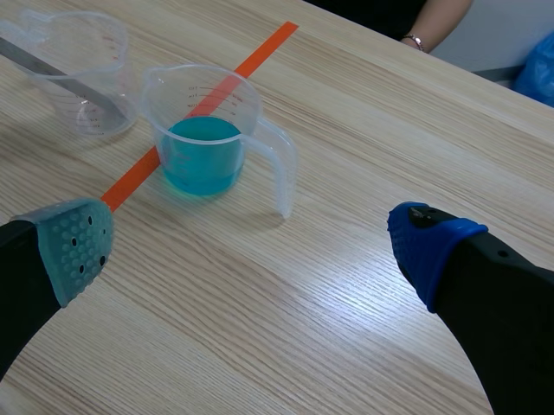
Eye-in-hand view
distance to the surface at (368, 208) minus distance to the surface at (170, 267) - 5.5 centimetres.
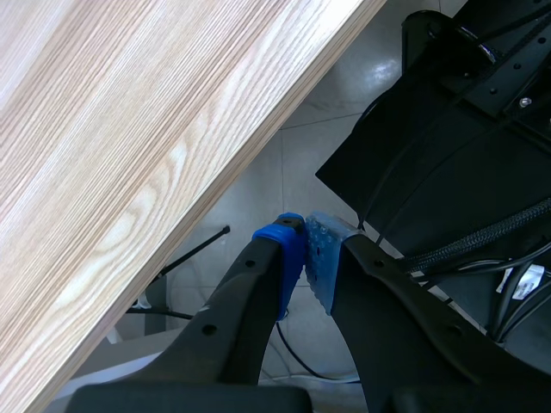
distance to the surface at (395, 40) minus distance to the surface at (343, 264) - 78.3 centimetres.
